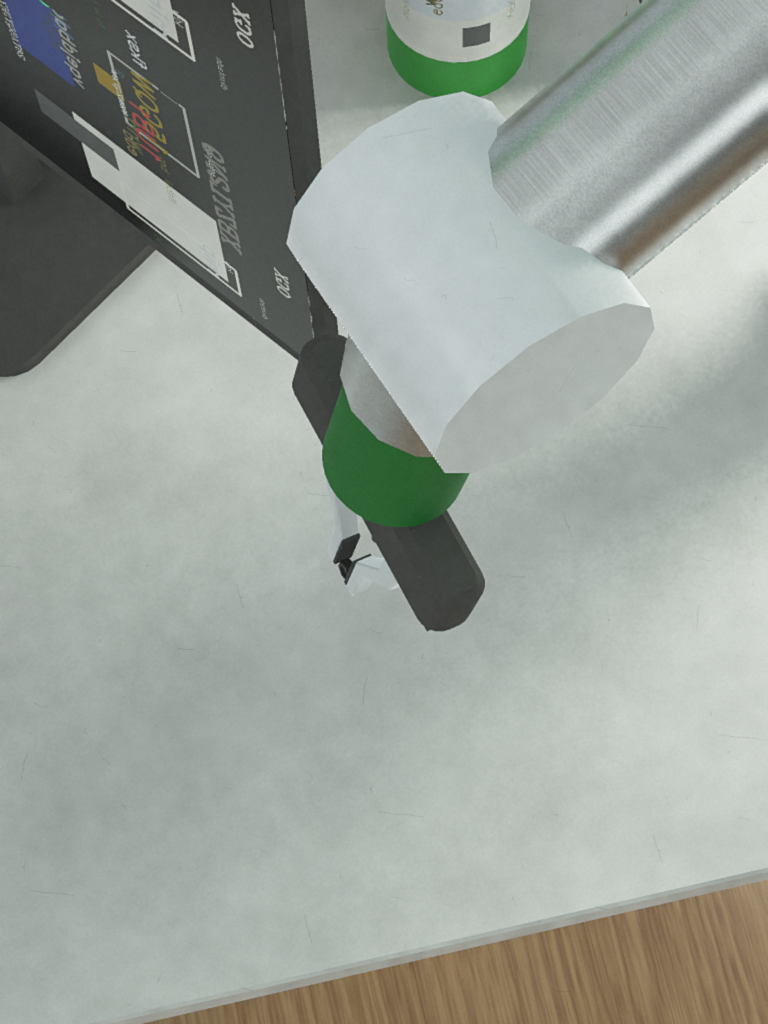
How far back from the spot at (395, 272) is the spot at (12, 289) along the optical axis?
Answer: 47.8 centimeters
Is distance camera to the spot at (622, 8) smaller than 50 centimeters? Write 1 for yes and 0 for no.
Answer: 0
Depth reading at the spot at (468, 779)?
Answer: 101.4 centimeters
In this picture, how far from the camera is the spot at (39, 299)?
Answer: 111.8 centimeters
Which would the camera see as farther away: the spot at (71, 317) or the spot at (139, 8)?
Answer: The spot at (71, 317)
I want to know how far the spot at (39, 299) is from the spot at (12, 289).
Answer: 1.8 centimeters
